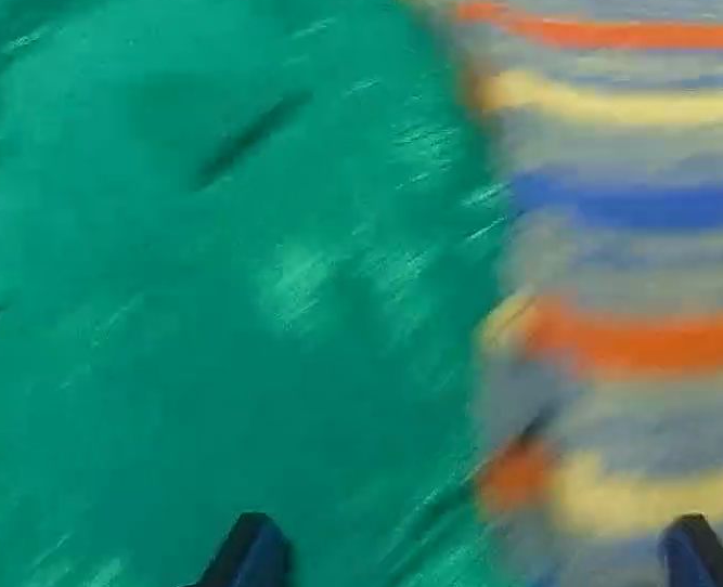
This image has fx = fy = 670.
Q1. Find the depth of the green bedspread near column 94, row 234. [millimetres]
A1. 161 millimetres

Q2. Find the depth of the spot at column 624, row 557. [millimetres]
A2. 98 millimetres

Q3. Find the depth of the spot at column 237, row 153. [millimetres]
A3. 166 millimetres

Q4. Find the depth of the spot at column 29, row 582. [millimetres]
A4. 115 millimetres

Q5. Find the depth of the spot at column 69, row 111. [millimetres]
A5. 194 millimetres

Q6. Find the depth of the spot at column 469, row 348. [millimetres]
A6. 125 millimetres

